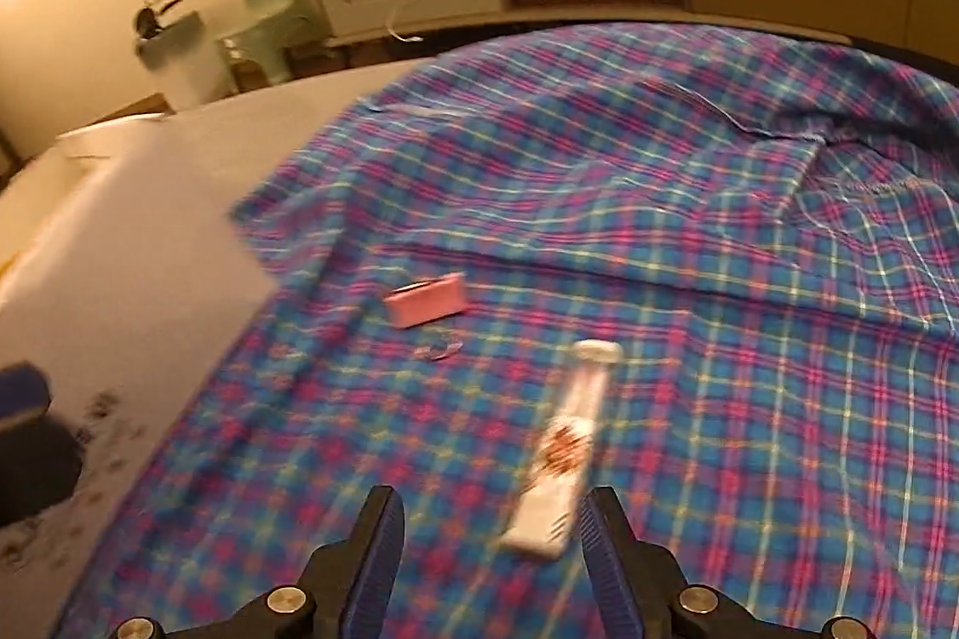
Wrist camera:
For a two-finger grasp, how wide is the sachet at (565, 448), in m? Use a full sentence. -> The width of the sachet at (565, 448) is 0.019 m.
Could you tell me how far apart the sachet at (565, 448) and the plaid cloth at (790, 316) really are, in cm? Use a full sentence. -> A straight line from the sachet at (565, 448) to the plaid cloth at (790, 316) would be 10.7 cm long.
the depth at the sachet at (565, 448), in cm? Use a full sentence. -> Looking through the camera, the sachet at (565, 448) is about 17.4 cm away.
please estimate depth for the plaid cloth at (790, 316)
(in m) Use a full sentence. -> The plaid cloth at (790, 316) appears at a camera distance of 0.185 m.
